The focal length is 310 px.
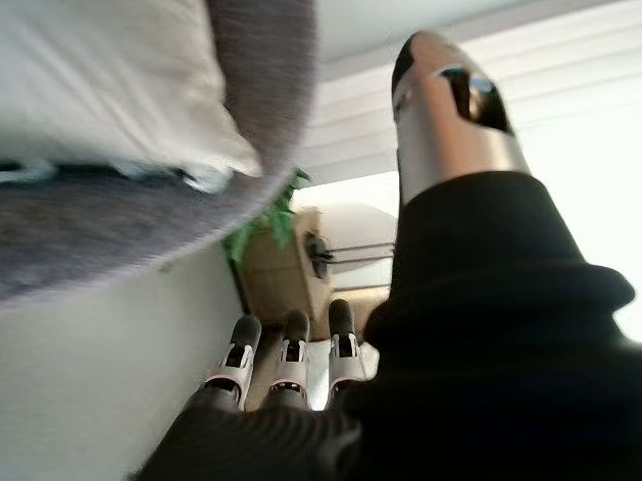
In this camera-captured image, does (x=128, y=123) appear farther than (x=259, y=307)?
No

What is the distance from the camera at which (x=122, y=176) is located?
27.7 cm

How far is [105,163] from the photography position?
26.5cm

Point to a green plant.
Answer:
(270, 223)

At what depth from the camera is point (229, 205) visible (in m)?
0.337

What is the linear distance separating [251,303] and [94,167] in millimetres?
1343

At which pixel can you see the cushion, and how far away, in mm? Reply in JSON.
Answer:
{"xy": [97, 76], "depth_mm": 223}

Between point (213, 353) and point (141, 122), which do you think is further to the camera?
point (213, 353)

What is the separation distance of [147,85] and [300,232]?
1225mm

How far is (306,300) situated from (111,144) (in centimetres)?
126.7

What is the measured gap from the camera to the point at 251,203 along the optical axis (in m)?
0.369

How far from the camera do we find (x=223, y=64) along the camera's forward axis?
407mm

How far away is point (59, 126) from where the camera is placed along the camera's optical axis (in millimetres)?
230

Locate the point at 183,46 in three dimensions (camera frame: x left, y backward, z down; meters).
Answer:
(0.119, -0.271, -0.169)

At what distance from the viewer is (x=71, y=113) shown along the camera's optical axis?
227mm

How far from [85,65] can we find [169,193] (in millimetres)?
108

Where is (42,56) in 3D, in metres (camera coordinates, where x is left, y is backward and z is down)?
(0.187, -0.206, -0.124)

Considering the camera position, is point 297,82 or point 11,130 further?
point 297,82

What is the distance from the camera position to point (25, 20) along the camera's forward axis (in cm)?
19.6
